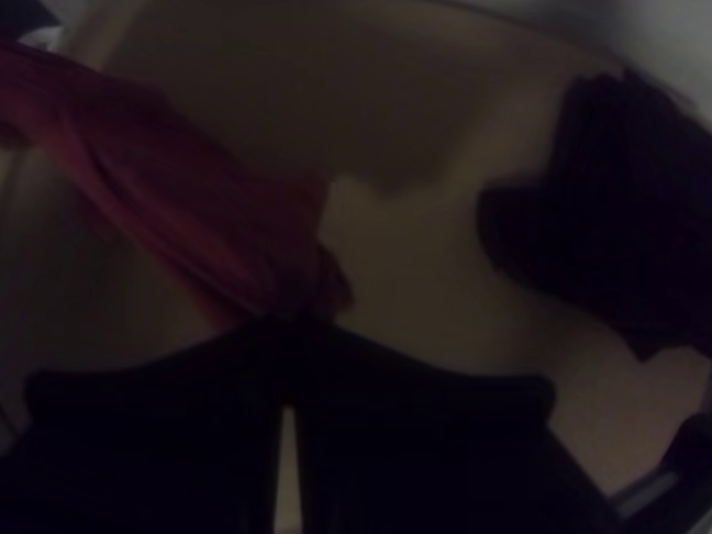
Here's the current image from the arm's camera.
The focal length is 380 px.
(1) Where along the depth axis is the point at (573, 352), counting from the camera? Use inches. Use a full sentence.
Solution: From the viewpoint of this photo, the point at (573, 352) is 10.9in away.
(2) Can you estimate how far the point at (335, 120) is from the point at (455, 298)? Use inches. Use a full sentence.
Solution: distance from the point at (455, 298) to the point at (335, 120) is roughly 8.1in
(3) distance camera the point at (343, 226)
Use inches. Use a full sentence.
Solution: The distance from the camera to the point at (343, 226) is 13.0in.
(4) camera to the point at (335, 120) distance pls
Use inches. Use a full sentence.
Solution: The camera is separated from the point at (335, 120) by 14.1in.
(5) What's the range from the camera to the point at (409, 315)? Use inches. Use a full sentence.
Solution: Seen from the camera, the point at (409, 315) lies at a depth of 12.0in.
(6) The point at (455, 298) vs the point at (40, 4): is the first one nearer the camera? Write 1 for yes and 0 for no.
Solution: 1
